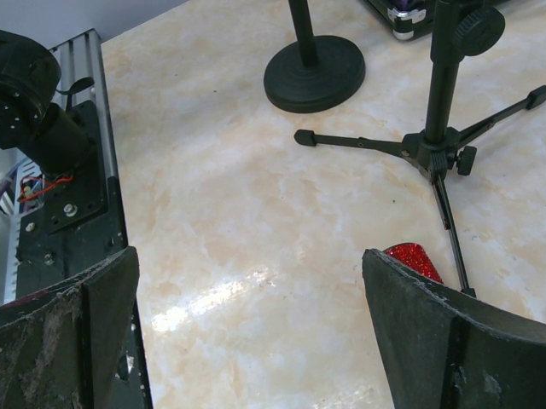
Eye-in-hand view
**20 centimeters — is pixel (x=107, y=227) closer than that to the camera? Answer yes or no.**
no

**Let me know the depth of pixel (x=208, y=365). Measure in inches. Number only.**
10.6

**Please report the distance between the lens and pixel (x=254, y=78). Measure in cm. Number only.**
43.5

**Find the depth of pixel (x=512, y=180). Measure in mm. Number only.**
289

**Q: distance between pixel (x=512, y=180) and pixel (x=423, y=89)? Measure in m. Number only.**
0.124

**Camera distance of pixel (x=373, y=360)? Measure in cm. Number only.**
24.6

